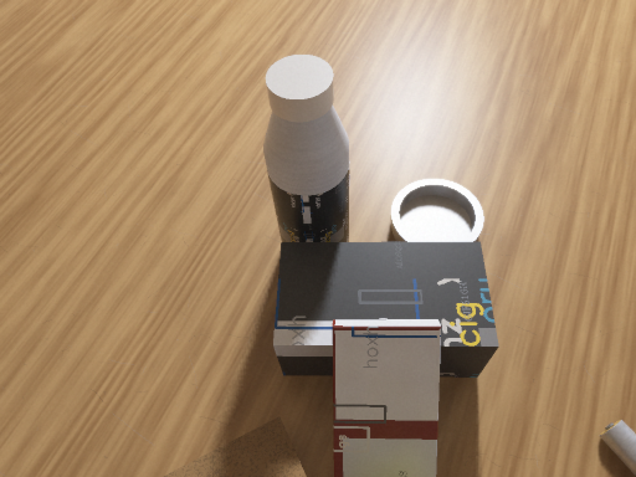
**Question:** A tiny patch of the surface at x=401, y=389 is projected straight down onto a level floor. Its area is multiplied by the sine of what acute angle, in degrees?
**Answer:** Around 46 deg.

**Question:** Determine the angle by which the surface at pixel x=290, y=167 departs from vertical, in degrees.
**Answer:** Around 18 deg.

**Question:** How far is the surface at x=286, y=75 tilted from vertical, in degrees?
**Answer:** Around 90 deg.

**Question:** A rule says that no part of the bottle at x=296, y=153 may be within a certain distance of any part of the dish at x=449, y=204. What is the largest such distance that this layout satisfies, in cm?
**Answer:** Around 2.9 cm.

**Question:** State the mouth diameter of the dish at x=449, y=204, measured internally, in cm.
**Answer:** Around 5.0 cm.

